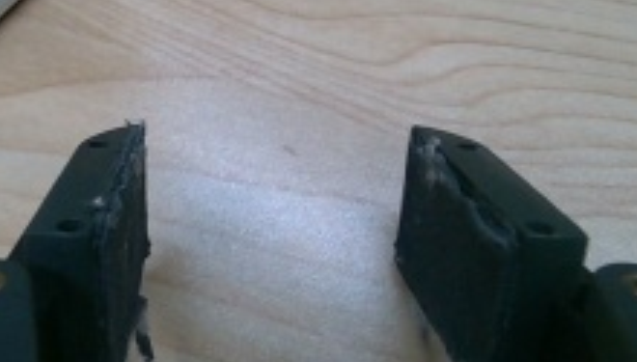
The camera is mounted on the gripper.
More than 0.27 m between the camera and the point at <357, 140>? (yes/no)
no
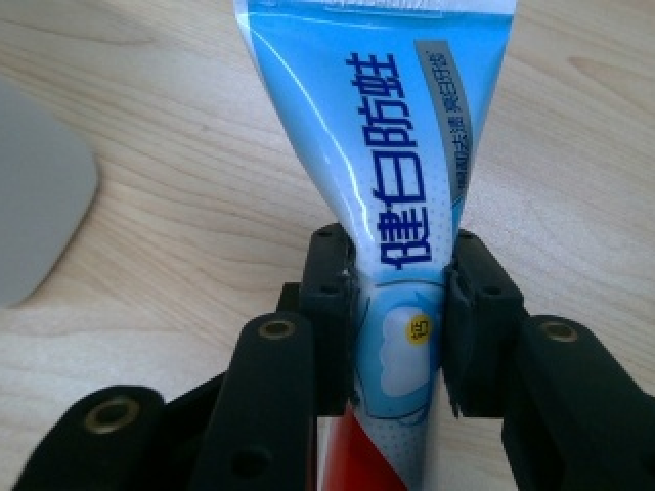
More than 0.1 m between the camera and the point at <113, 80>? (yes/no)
yes
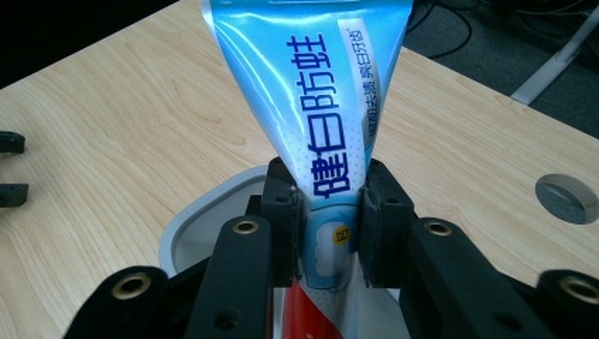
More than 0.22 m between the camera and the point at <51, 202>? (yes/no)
yes
